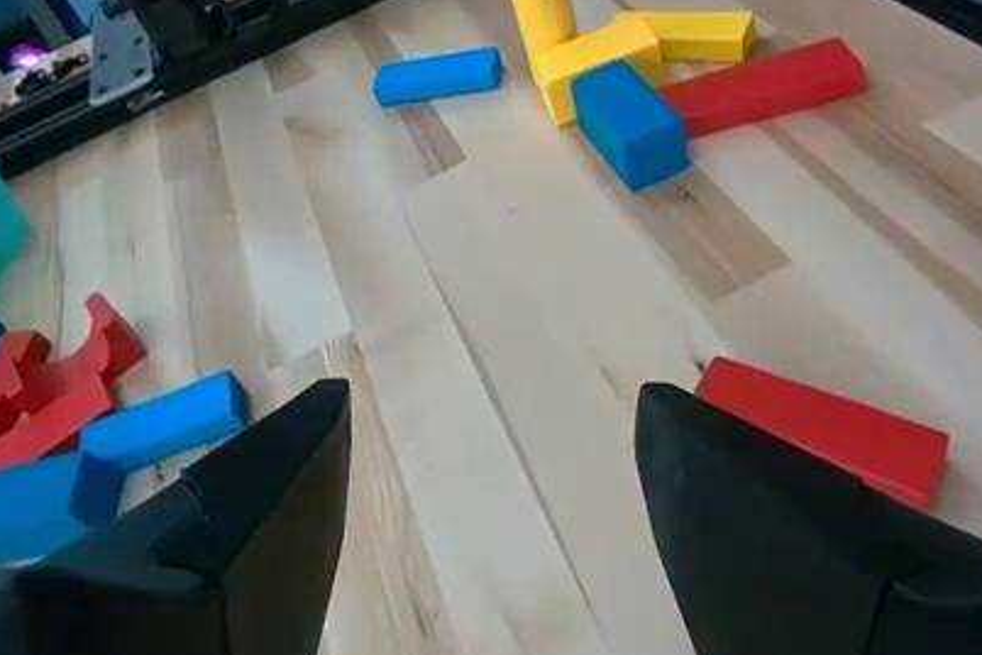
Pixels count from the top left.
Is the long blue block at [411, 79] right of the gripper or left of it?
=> Left.
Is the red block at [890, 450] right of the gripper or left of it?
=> Right.
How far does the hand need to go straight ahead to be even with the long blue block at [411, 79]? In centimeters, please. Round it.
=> 39 cm.
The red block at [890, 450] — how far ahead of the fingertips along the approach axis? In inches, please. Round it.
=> 4 in.
